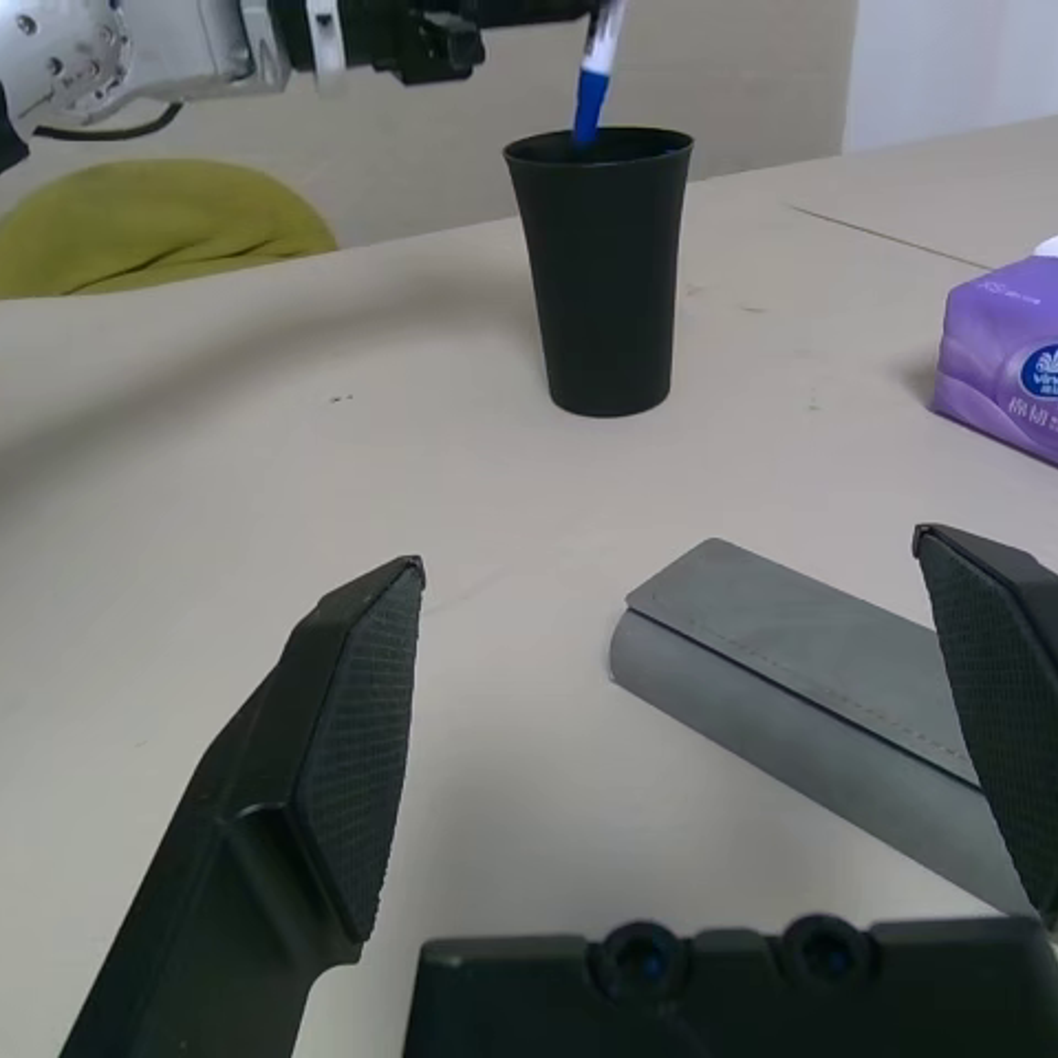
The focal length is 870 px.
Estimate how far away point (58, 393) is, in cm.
46.3
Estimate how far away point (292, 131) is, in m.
0.961
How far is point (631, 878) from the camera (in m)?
0.214
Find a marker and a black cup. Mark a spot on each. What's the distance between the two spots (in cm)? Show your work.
Marker: at (585, 131), depth: about 38.3 cm
Black cup: at (600, 208), depth: about 35.5 cm
Gap in the image plane: about 4.5 cm
Depth gap = 38.3 - 35.5 = 2.8 cm
Total distance = sqrt(gap in the image plane^2 + depth gap^2) = sqrt(4.5^2 + 2.8^2) = 5.3 cm
